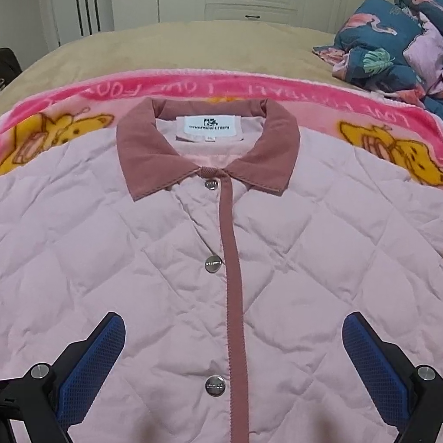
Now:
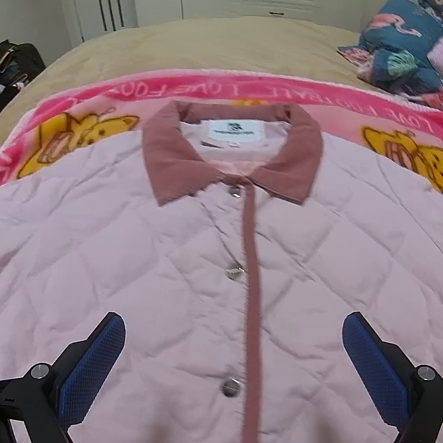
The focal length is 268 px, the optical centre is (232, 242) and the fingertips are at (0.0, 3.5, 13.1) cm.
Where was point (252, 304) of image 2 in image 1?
[234, 297]
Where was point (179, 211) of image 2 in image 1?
[155, 206]
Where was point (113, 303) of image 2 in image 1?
[89, 301]
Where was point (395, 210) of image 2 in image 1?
[375, 199]
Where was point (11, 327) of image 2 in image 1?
out of view
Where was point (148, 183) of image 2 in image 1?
[123, 178]
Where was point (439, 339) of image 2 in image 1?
[429, 326]
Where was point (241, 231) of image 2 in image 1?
[218, 224]
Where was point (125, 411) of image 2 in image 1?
[106, 416]
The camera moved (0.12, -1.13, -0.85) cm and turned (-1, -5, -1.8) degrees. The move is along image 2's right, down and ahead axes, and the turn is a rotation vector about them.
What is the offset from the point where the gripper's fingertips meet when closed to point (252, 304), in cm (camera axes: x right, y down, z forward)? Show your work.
Same point in image 1: (234, 297)
Lens distortion: too large to triangulate
Depth by eye ≈ 21.8 cm
Right of the camera = (x − centre x) × depth ÷ focal length = (252 − 232) × 21.8 ÷ 268 = 1.6 cm
Down from the camera = (y − centre y) × depth ÷ focal length = (304 − 242) × 21.8 ÷ 268 = 5.0 cm
From the fingertips = (right, down, depth) − fingertips = (1.6, 5.0, 21.8) − (0.0, 3.5, 13.1) = (1.6, 1.5, 8.7) cm
Between the fingers? no
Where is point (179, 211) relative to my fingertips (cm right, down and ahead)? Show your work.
Same point in image 1: (155, 206)
Lens distortion: too large to triangulate
Depth by eye ≈ 26.9 cm
Right of the camera = (x − centre x) × depth ÷ focal length = (179 − 232) × 26.9 ÷ 268 = -5.3 cm
Down from the camera = (y − centre y) × depth ÷ focal length = (211 − 242) × 26.9 ÷ 268 = -3.1 cm
From the fingertips = (right, down, depth) − fingertips = (-5.3, -3.1, 26.9) − (0.0, 3.5, 13.1) = (-5.3, -6.6, 13.8) cm
Between the fingers? no
